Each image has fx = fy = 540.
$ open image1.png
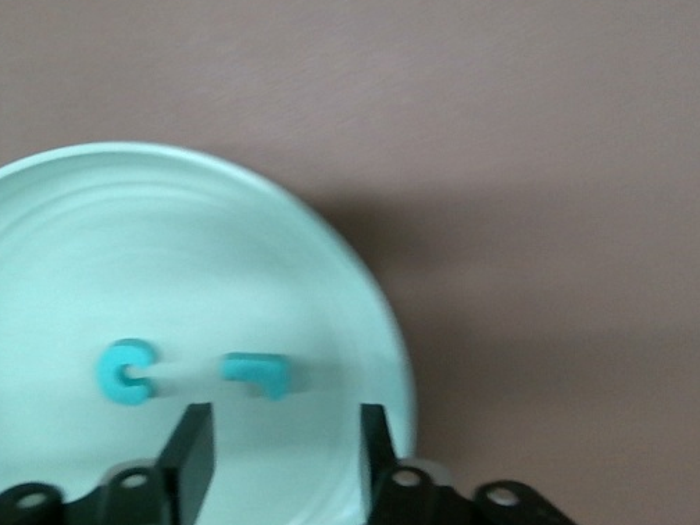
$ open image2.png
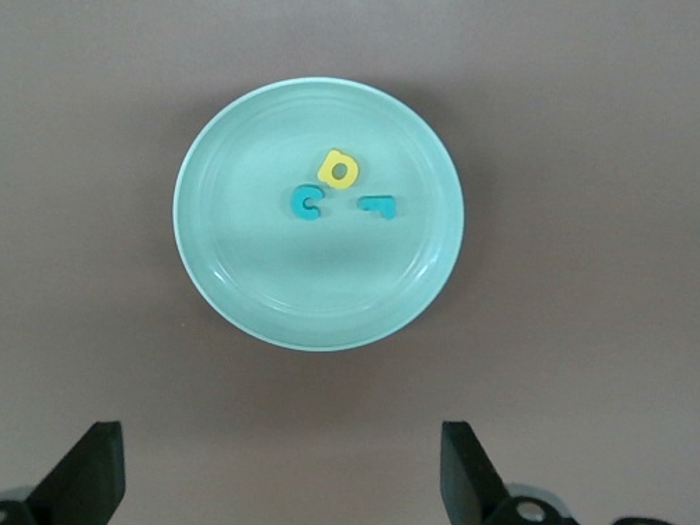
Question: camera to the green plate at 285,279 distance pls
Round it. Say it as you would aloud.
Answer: forty centimetres

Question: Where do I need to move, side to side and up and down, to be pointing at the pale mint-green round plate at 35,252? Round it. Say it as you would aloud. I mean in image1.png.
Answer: nine centimetres left and five centimetres up

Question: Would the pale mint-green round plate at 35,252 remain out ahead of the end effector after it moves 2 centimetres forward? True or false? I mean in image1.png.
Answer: true

